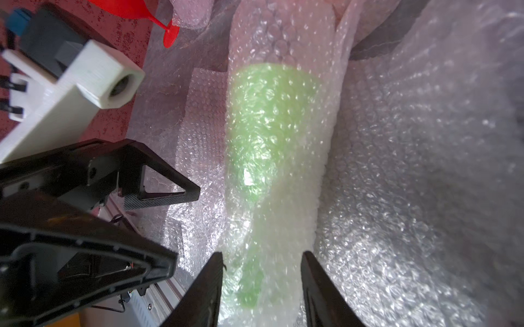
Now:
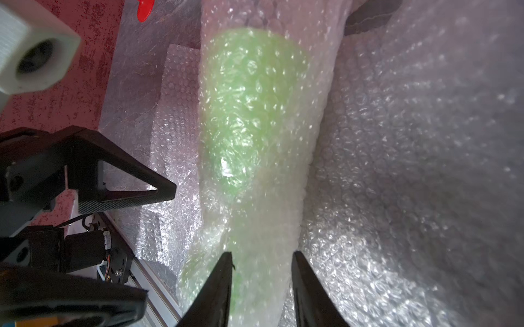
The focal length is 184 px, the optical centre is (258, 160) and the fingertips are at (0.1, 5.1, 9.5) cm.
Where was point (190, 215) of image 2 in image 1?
[211, 223]
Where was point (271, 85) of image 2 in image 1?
[286, 109]
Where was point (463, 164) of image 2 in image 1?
[464, 176]
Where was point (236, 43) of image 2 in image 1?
[257, 76]
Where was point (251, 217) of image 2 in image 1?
[270, 221]
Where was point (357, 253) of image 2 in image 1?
[372, 259]
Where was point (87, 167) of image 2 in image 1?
[134, 170]
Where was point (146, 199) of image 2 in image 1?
[175, 199]
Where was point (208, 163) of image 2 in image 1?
[233, 174]
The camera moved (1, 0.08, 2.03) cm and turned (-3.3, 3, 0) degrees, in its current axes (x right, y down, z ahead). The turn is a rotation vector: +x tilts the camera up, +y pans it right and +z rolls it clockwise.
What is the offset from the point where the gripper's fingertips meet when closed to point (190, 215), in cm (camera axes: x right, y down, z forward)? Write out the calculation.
Match in image 1: (211, 223)
Lens distortion: small, but non-square pixels can throw off triangulation
Depth by eye ~ 25.8 cm
Right of the camera ~ -9.5 cm
Down from the camera ~ 7.3 cm
From the fingertips = (right, down, depth) - fingertips = (-9.5, 7.3, 25.8) - (0.1, 5.1, 9.5) = (-9.6, 2.2, 16.3) cm
Is that point where the fingertips would close? no
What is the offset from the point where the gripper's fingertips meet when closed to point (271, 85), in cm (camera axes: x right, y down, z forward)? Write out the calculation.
Match in image 1: (286, 109)
Lens distortion: small
Without the rotation = (286, 109) rotated by (3.3, -3, 0) degrees = (277, 98)
Shift in y = 98 - 85 = 13 px
Pixels from centre = 98 - 160 = -62 px
Depth = (focal length * move down - pixels from centre * move ahead) / shift = (184 * 0.08 - (-62) * 2.03) / 13 = (14.72 - (-125.86)) / 13 = 140.58 / 13 = 10.8 cm
Right of the camera ~ 0.8 cm
Down from the camera ~ -4.1 cm
From the fingertips = (right, down, depth) - fingertips = (0.8, -4.1, 10.8) - (0.1, 5.1, 9.5) = (0.7, -9.2, 1.3) cm
Is that point where the fingertips would close? no
